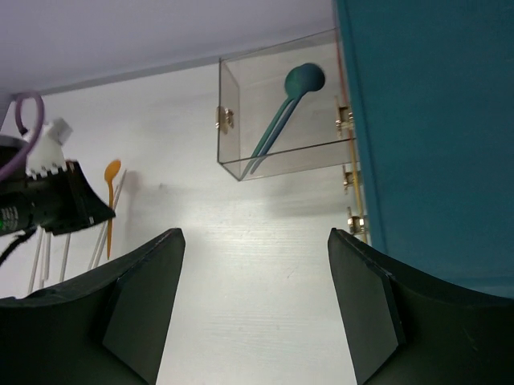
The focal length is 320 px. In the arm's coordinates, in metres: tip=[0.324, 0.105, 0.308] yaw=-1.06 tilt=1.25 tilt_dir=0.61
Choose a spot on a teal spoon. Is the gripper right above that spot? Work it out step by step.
Teal spoon: pixel (304, 79)
Going straight down, the gripper lands at: (322, 288)
Error right in the picture ≈ 0.009 m (measured parallel to the ground, though from here the point appears left of the landing spot)
Error up in the picture ≈ 0.260 m
Picture right, in the arm's axes = (cos(yaw), sin(yaw)) = (cos(-1.06), sin(-1.06)) = (0.489, -0.872)
Picture up, in the arm's axes = (-sin(yaw), cos(yaw)) = (0.872, 0.489)
Move = error right × picture right + error up × picture up = 0.009 × (0.489, -0.872) + 0.260 × (0.872, 0.489) = (0.231, 0.119) m
Goal = tip + move = (0.324, 0.105) + (0.231, 0.119) = (0.555, 0.224) m
Distance to move = √(0.231² + 0.119²) = 0.260 m
Lined up (within 0.02 m)? 0.260 ≥ 0.02, so no
